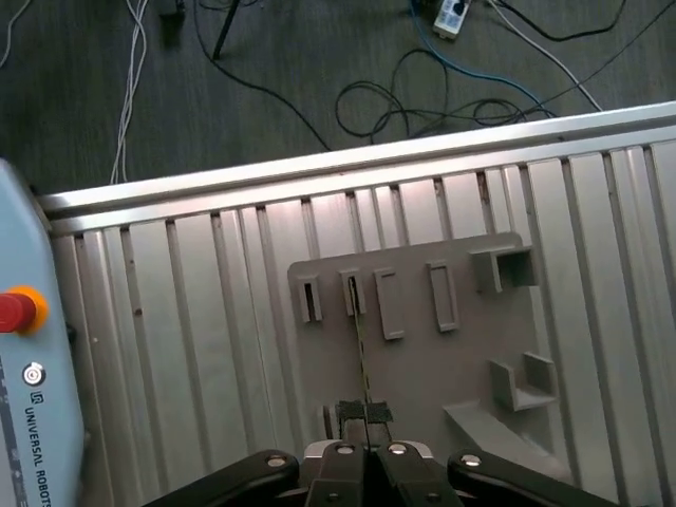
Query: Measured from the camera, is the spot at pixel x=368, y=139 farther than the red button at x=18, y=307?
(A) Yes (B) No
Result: (A) Yes
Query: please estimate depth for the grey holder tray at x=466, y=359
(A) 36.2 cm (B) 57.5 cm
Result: (A) 36.2 cm
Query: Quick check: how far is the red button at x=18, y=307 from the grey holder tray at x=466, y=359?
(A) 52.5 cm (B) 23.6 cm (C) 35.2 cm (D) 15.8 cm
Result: (C) 35.2 cm
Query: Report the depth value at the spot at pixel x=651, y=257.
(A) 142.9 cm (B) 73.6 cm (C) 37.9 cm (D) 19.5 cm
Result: (C) 37.9 cm
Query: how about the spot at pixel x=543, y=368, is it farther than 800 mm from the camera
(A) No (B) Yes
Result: (A) No
